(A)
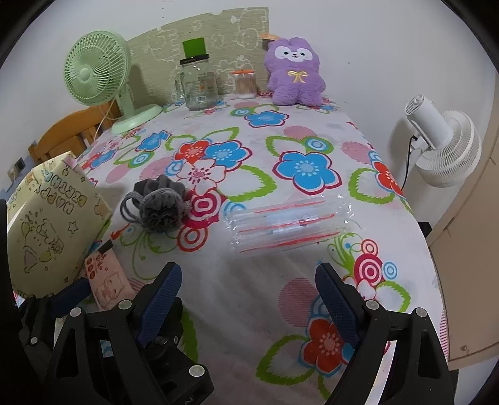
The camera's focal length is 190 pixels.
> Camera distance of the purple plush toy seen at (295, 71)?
33.4 centimetres
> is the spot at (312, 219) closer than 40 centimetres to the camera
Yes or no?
yes
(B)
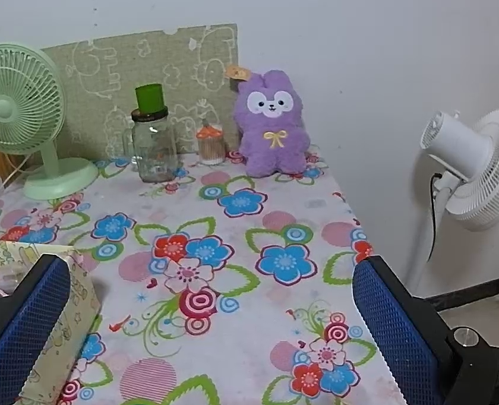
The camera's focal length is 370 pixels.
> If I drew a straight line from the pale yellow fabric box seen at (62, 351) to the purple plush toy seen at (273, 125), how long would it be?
53.2 centimetres
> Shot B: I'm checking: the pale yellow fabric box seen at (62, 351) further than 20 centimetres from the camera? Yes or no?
yes
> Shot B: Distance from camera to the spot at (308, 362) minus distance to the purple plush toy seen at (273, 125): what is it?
-33.8 centimetres
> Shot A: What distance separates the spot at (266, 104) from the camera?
39.8 centimetres
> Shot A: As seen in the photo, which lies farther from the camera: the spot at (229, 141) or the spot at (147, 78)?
the spot at (147, 78)
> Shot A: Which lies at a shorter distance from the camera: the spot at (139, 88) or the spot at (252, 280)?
the spot at (252, 280)
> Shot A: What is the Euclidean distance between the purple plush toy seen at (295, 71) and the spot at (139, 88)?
51.0 centimetres
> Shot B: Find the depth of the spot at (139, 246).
53.1 centimetres
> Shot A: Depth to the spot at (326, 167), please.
21.7 centimetres
